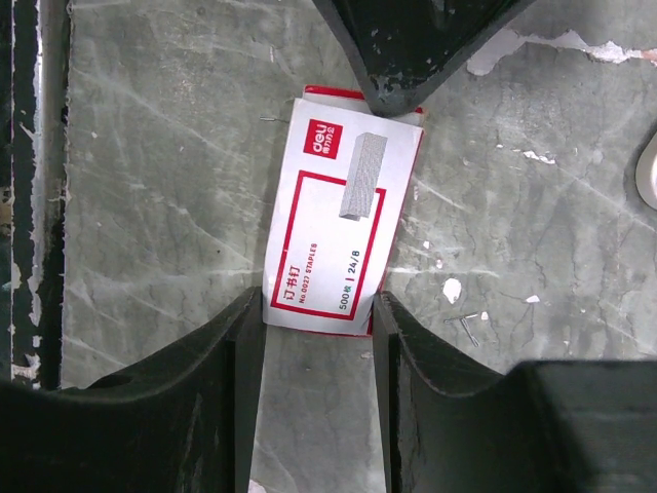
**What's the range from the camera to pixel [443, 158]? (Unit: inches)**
5.7 in

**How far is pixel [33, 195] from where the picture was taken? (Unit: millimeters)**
150 mm

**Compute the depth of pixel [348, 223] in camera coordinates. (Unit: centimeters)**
13.5 cm

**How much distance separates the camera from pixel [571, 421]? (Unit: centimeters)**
3.1 cm

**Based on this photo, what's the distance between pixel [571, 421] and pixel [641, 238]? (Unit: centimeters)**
15.0 cm

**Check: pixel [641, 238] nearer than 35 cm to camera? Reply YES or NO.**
YES

